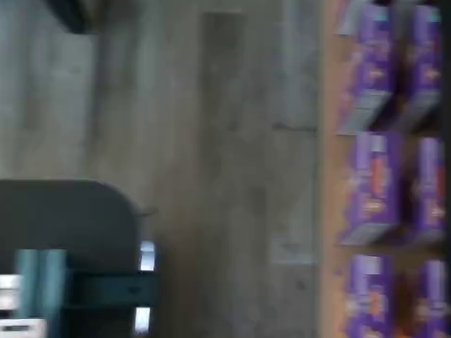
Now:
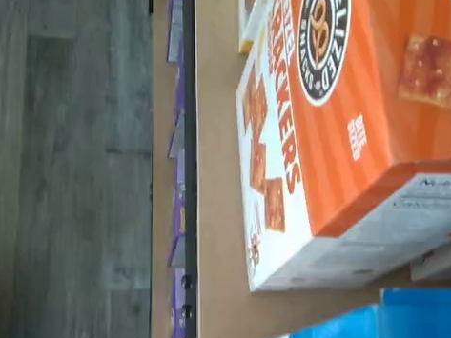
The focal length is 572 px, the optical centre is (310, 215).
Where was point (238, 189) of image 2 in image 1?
out of view
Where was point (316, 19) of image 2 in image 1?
out of view
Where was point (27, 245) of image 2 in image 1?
[204, 219]
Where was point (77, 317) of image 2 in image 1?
[249, 290]
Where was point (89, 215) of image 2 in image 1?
[258, 192]
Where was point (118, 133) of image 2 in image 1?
[285, 111]
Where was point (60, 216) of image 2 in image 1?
[233, 192]
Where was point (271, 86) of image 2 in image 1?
out of view
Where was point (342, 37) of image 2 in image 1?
out of view
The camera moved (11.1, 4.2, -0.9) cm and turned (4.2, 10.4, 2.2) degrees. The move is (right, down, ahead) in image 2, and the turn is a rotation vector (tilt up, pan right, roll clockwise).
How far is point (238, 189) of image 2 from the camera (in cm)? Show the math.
In image 1: out of view, so can't triangulate
Depth by eye ≈ 37.3 cm
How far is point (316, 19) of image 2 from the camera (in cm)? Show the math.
In image 1: out of view, so can't triangulate
Depth by eye ≈ 22.1 cm
